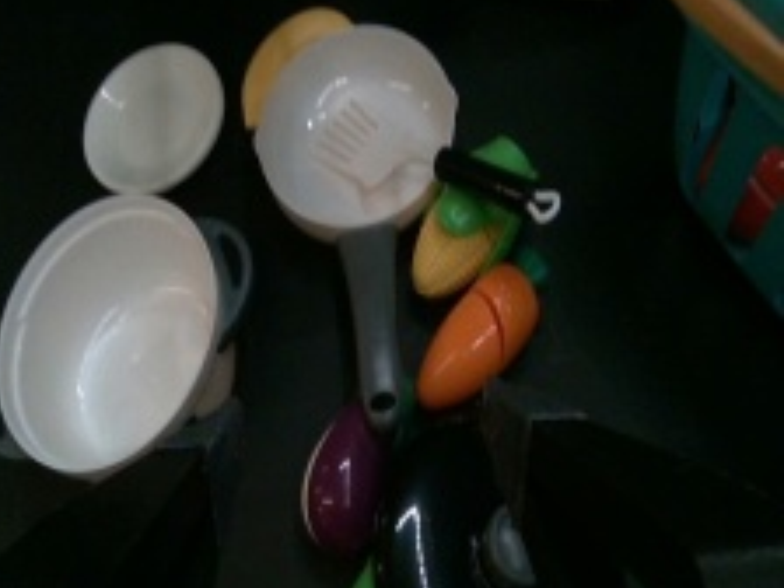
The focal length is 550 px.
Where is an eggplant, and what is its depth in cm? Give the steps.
Position in the image: (348, 481)
Edge pixels: (304, 470), (380, 485)
Span in the image = sqrt((380 - 304)**2 + (485 - 470)**2) = 77 px
Actual span ~ 3.8 cm
Depth = focal length * actual span / span in the image = 550 * 3.8 / 77 = 27.1 cm
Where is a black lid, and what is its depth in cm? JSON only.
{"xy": [477, 586], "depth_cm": 23.0}
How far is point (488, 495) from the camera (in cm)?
24.7
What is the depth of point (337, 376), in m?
0.32
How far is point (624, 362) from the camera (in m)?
0.30
